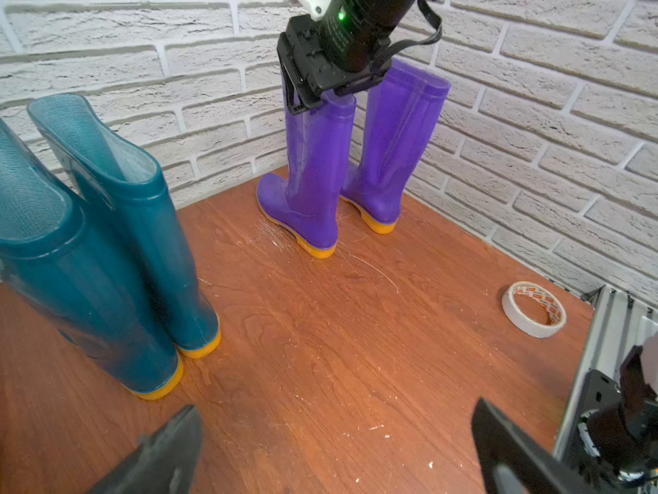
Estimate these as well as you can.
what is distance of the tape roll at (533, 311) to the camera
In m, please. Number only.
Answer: 0.473
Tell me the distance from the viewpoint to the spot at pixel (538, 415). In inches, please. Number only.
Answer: 14.2
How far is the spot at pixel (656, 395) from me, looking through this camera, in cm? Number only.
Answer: 25.5
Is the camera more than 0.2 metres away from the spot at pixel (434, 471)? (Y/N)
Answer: Y.
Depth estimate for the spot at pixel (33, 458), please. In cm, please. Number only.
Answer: 30.0
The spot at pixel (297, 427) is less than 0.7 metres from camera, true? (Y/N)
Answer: Y.
